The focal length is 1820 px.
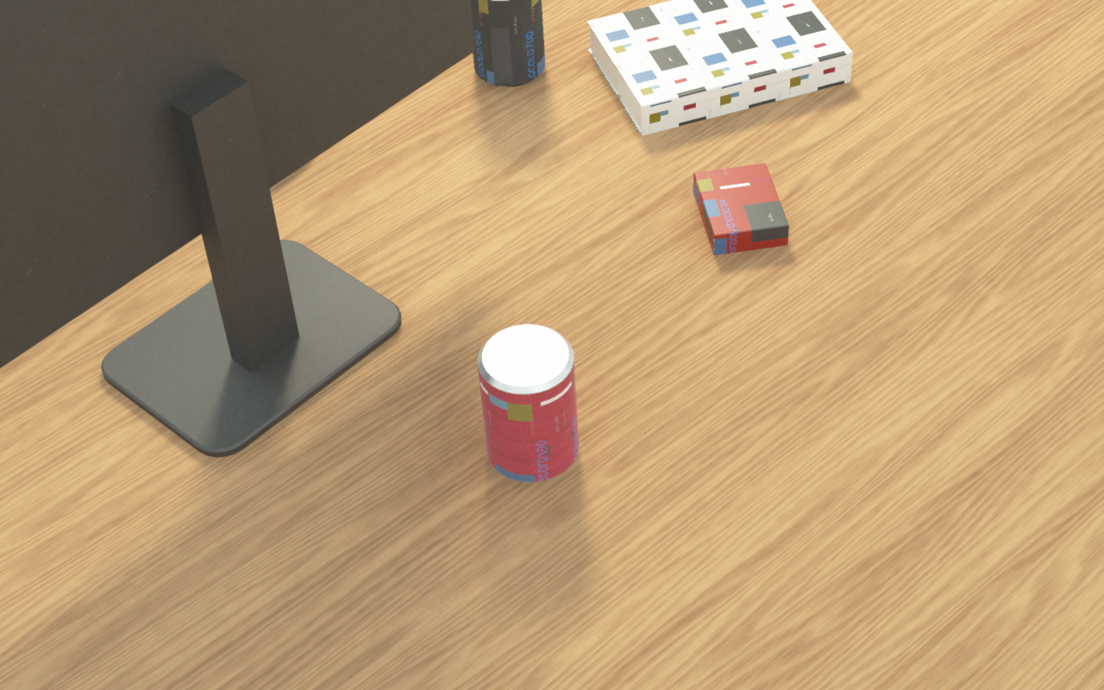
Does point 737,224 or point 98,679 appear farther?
point 737,224

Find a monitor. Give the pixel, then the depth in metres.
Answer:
(189,159), 1.379 metres

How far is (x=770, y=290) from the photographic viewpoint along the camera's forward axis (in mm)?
1584

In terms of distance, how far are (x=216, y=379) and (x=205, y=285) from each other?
120 millimetres

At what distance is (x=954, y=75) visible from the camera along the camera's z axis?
178.7 centimetres

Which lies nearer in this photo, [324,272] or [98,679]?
[98,679]

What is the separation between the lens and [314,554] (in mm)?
1400

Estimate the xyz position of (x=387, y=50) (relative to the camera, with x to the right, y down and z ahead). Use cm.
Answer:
(-13.6, -24.4, 151.0)

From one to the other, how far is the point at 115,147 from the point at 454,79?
1.804ft

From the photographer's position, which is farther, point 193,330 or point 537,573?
point 193,330

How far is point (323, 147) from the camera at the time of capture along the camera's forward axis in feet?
4.94

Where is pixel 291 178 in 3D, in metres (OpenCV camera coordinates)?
(-0.247, -0.157, 1.721)

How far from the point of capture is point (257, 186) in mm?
1427

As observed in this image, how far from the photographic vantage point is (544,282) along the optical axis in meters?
1.60

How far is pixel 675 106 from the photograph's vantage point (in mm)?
1732

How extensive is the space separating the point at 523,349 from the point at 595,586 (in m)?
0.19

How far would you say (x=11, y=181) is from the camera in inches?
50.08

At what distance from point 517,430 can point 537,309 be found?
0.21 metres

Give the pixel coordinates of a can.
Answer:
(529, 403)
